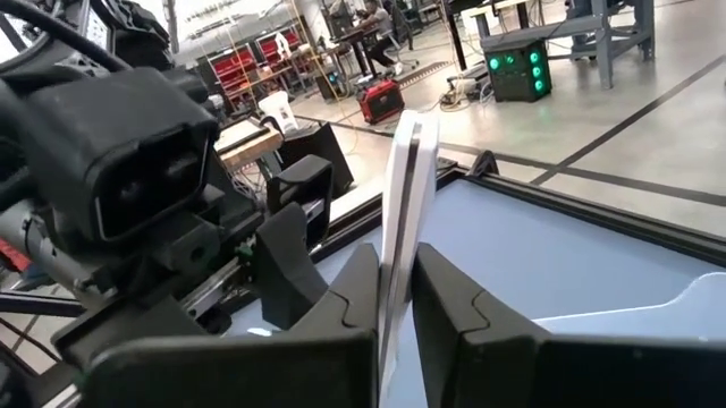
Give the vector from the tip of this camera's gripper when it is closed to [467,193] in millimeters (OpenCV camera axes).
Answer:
(166, -33, 509)

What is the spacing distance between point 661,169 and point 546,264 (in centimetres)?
187.4

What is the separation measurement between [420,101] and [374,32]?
4.179ft

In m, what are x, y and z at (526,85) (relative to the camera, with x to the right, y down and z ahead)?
(1.416, -1.005, 3.153)

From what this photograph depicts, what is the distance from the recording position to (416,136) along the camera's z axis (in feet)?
0.290

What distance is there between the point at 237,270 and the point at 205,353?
13.9 cm

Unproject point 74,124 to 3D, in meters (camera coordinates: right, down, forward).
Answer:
(-0.082, -0.022, 0.103)

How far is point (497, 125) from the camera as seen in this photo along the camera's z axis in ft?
9.959

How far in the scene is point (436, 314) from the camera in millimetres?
74

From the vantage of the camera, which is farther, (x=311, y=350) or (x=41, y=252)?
(x=41, y=252)

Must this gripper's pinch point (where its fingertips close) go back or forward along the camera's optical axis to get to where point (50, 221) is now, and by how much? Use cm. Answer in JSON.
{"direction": "forward", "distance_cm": 2.7}

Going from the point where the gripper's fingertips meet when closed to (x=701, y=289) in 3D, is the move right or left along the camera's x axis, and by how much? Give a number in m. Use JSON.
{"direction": "right", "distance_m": 0.226}

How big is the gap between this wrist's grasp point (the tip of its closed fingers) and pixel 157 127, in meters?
0.088

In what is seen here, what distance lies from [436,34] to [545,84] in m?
2.765

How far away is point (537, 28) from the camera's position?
10.156 feet

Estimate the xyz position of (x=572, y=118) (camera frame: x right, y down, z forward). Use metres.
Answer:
(1.515, -0.603, 2.638)

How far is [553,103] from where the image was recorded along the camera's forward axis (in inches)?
117.64

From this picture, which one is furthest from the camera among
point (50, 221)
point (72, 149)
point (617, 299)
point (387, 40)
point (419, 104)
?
point (387, 40)

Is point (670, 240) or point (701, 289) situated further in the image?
point (670, 240)

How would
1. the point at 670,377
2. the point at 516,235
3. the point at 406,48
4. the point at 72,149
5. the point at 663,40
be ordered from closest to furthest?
the point at 670,377
the point at 72,149
the point at 516,235
the point at 663,40
the point at 406,48

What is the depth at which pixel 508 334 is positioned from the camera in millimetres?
57

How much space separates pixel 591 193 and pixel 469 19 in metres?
2.809

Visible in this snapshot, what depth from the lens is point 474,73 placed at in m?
3.997

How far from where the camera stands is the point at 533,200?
1.708 ft

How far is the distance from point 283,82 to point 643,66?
419.6 cm

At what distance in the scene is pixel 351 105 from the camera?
520.1 cm

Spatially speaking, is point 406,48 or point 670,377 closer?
point 670,377
